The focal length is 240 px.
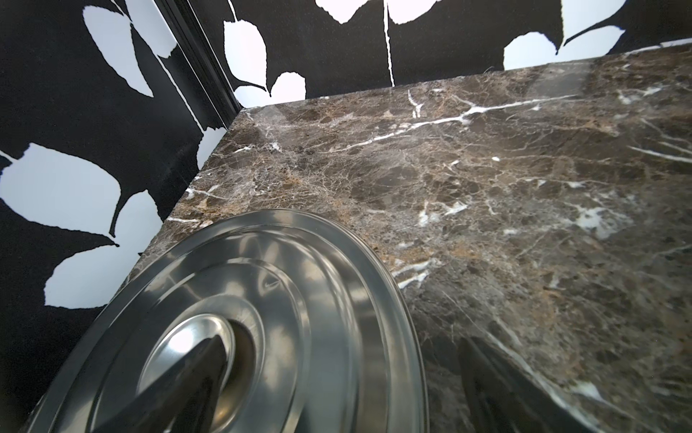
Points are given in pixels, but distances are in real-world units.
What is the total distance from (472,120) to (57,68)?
1.386 feet

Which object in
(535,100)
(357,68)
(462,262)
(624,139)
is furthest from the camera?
(357,68)

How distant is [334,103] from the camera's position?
1.195ft

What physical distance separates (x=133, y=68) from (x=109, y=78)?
0.038m

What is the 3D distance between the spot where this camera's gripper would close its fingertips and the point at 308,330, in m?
0.077

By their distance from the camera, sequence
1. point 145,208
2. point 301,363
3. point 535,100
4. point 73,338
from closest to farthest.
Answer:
1. point 301,363
2. point 73,338
3. point 535,100
4. point 145,208

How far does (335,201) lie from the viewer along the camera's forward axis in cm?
23.8

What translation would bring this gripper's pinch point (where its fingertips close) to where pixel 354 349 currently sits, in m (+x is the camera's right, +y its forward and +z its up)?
(0.009, 0.056, -0.031)

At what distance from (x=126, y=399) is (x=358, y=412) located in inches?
5.97

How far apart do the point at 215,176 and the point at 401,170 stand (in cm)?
23.0

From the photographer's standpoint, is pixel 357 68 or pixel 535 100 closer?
pixel 535 100

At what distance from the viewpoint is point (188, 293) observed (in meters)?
0.202

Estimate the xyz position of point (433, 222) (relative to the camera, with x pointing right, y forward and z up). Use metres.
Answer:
(0.077, 0.200, -0.010)

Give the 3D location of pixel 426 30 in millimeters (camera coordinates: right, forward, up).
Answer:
(120, 336, 233)

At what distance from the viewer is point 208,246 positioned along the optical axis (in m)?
0.231

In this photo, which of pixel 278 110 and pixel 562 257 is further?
pixel 278 110

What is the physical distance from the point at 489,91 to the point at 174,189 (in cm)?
43.9

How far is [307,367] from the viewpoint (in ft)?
0.492

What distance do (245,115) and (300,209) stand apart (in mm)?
247

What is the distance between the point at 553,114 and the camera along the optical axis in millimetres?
251

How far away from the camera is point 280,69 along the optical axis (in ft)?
1.314

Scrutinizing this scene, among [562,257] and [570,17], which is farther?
[570,17]

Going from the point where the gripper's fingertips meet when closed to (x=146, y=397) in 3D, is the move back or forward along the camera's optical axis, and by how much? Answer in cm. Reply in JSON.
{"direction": "back", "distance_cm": 3.3}

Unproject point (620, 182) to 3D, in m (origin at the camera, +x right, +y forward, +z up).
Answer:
(0.217, 0.187, 0.020)

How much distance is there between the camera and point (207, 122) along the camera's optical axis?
41.1cm

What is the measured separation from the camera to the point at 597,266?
15.5cm

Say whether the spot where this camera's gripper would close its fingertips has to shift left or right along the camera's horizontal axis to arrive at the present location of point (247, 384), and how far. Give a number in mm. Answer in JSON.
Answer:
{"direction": "left", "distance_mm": 58}
